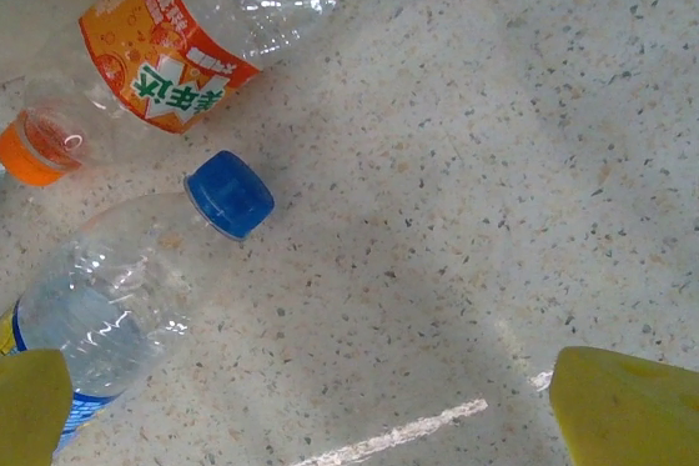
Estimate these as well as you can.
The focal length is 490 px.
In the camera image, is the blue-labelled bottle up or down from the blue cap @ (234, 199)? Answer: down
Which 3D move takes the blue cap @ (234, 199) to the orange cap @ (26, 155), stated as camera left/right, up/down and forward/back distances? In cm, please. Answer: left 8.9 centimeters / up 1.8 centimeters / forward 2.1 centimeters
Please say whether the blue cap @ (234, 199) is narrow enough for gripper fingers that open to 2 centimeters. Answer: no
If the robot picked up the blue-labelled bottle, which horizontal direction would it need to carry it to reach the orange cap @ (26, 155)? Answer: left
